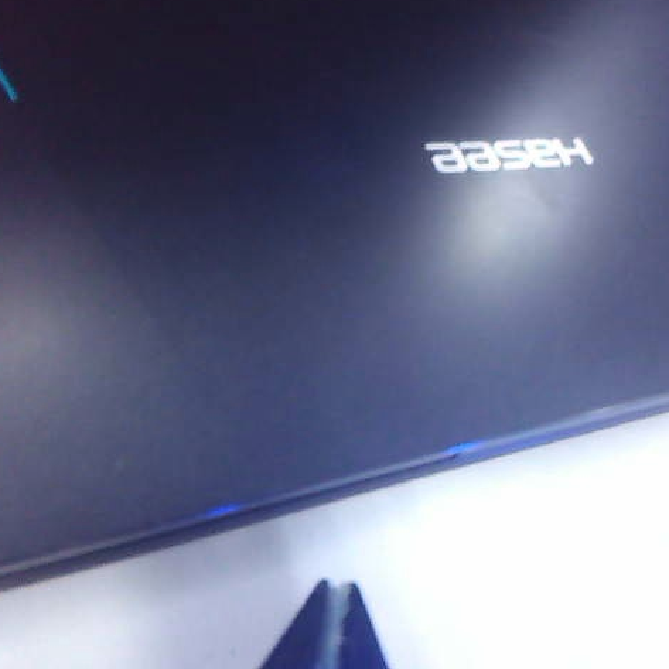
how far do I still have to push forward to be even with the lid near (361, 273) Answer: about 7.0 centimetres
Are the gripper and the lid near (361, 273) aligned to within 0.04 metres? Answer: yes
